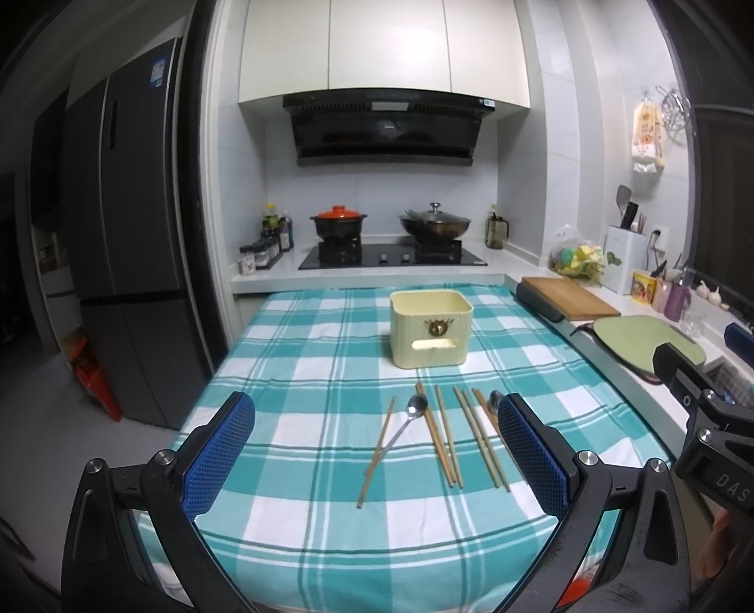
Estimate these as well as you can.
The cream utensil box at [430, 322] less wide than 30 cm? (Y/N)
Y

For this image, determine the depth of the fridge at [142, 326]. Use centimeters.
96.9 cm

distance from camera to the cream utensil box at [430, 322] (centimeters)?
55.1 cm

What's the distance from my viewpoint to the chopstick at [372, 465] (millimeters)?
373 mm

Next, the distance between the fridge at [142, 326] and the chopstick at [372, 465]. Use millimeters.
1181 mm

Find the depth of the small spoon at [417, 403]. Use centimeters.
47.2 cm

